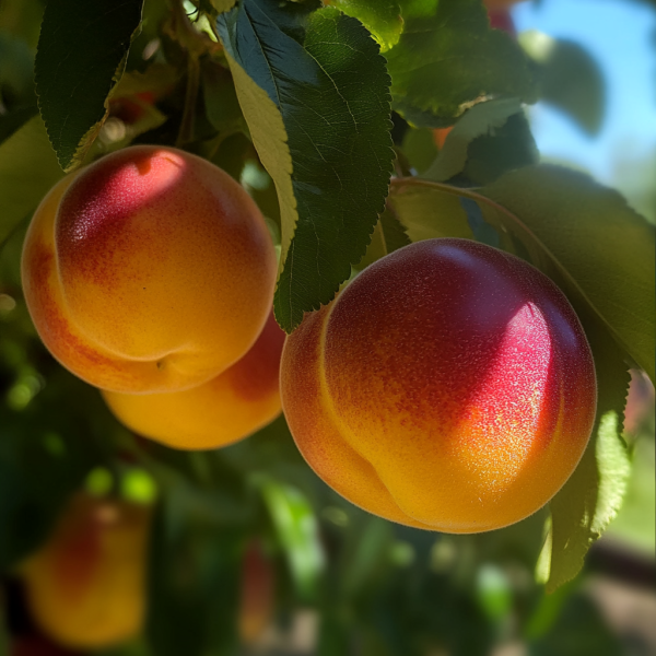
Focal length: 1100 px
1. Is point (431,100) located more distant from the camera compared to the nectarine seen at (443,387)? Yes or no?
Yes
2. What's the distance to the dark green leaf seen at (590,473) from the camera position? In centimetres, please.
Around 25.5 centimetres.
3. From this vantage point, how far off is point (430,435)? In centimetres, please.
Somewhere near 22.7 centimetres.
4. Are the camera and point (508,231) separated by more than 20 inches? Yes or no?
No
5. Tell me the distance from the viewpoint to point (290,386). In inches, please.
Roughly 10.0 inches.
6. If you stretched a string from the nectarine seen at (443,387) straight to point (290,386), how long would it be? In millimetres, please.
Around 43 millimetres.
